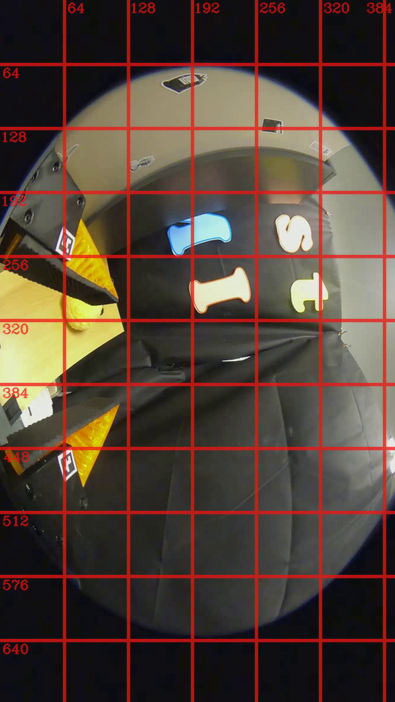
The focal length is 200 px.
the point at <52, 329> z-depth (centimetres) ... 43
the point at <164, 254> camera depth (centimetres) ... 78
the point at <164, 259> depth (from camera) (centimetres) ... 79
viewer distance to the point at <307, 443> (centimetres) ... 43
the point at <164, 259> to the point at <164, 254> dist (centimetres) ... 2
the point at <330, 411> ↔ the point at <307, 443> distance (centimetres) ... 17
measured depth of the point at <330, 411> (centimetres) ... 48
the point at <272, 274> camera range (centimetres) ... 78
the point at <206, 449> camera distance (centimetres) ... 52
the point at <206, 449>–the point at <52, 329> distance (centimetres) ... 66
